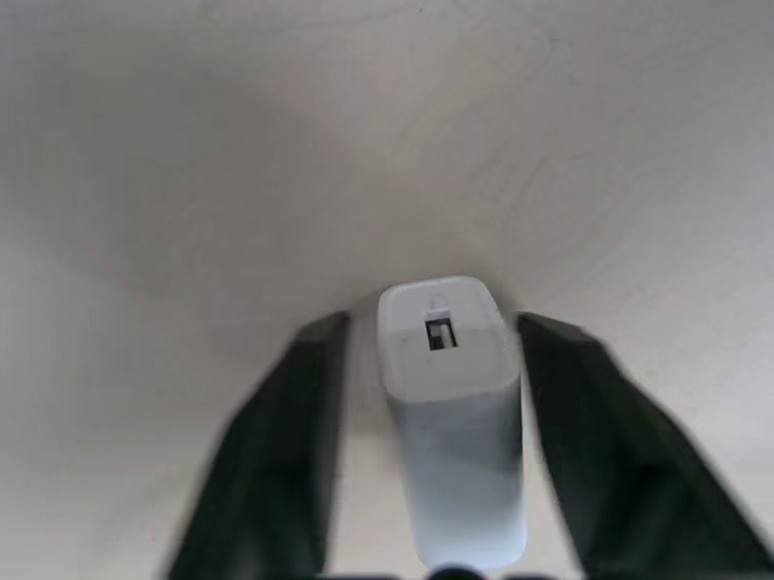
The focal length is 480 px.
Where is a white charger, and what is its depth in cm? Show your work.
Position in the image: (448, 344)
Endpoints: (400, 432), (520, 415)
Span in the image = sqrt((520 - 400)^2 + (432 - 415)^2) = 121 px
Actual span ≈ 2.1 cm
Depth = focal length * actual span / span in the image = 480 * 2.1 / 121 = 8.3 cm
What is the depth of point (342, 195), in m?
0.096
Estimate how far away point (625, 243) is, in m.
0.105
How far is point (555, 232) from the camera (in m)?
0.103
